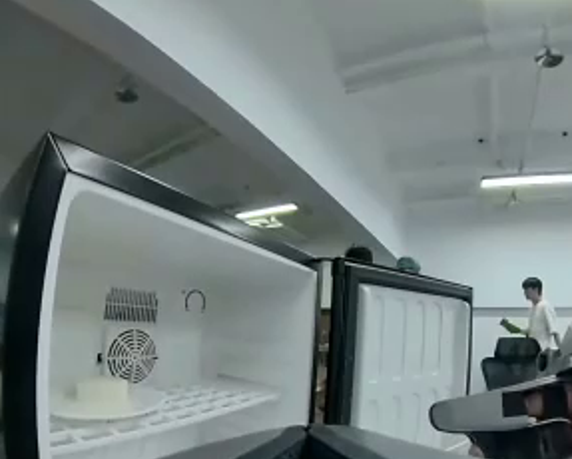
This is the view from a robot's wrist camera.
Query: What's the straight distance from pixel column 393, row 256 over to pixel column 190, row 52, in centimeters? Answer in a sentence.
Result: distance from pixel column 393, row 256 to pixel column 190, row 52 is roughly 359.7 centimeters
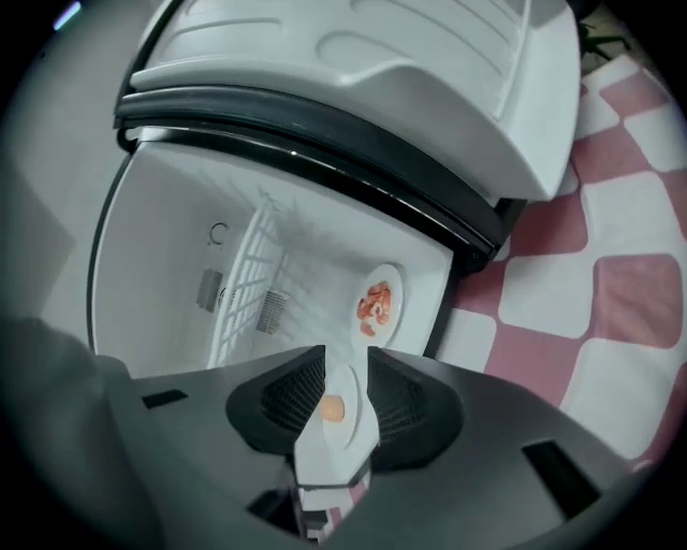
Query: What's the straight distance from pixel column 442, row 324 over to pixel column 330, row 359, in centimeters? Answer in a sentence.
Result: distance from pixel column 442, row 324 to pixel column 330, row 359 is roughly 27.5 centimeters
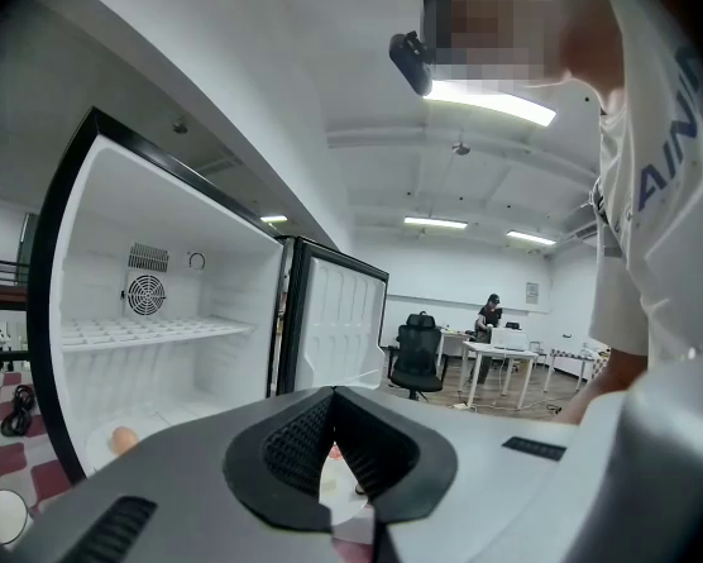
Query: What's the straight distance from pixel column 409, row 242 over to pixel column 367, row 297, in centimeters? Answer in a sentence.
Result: distance from pixel column 409, row 242 to pixel column 367, row 297 is roughly 447.9 centimeters
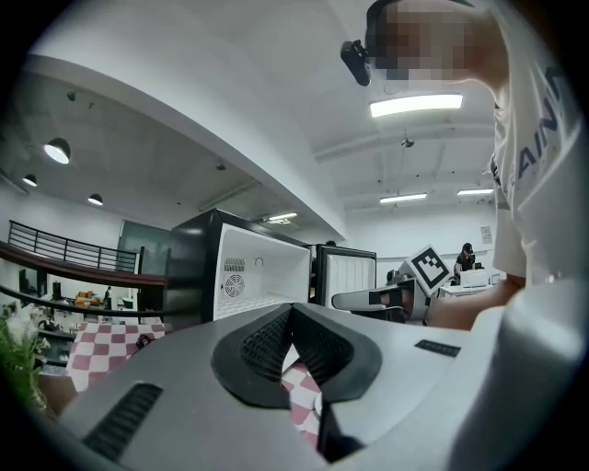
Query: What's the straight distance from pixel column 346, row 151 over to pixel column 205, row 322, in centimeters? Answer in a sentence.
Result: distance from pixel column 346, row 151 to pixel column 205, row 322 is roughly 324.0 centimeters
